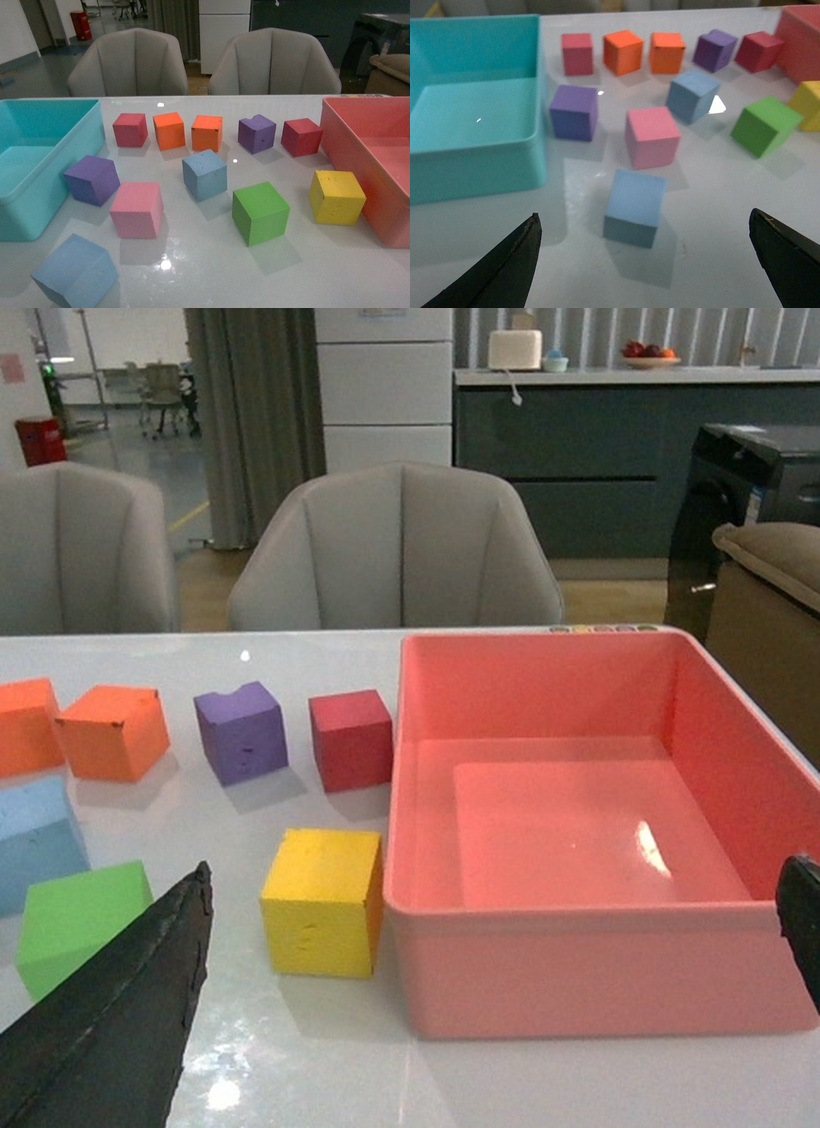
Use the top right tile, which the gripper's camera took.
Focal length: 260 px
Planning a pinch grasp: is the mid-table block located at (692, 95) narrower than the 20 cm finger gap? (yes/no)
Yes.
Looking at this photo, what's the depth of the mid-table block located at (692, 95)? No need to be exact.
0.40 m or so.
